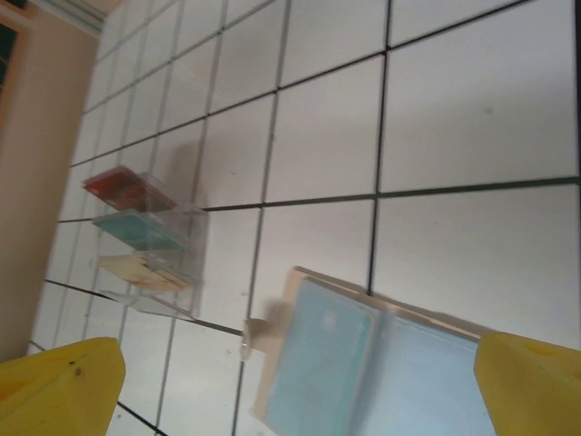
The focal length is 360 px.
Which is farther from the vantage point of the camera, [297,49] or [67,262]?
[67,262]

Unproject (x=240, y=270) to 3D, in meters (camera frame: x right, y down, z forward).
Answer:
(-0.040, 0.039, 0.286)

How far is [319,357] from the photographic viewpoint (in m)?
0.21

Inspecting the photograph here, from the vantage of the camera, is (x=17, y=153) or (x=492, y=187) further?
(x=17, y=153)

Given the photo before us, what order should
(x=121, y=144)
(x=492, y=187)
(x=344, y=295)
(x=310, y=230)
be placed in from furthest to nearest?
(x=121, y=144) → (x=310, y=230) → (x=344, y=295) → (x=492, y=187)

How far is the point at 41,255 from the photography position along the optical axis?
63.6 cm

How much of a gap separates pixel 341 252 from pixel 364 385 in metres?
0.08

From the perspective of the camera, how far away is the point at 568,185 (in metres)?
0.16

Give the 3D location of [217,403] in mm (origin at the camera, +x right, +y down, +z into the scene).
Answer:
(-56, 139, 272)

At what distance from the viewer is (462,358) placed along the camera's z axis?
165 mm

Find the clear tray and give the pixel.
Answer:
[187, 272]

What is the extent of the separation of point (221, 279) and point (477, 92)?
0.738 feet

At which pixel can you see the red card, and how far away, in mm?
(122, 188), 310 mm

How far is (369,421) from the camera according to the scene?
0.613 ft

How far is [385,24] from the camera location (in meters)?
0.24

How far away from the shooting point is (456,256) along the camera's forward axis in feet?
0.60

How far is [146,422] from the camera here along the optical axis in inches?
12.90

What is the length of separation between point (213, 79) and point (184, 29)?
4.93 inches

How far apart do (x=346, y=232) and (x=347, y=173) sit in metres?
0.04
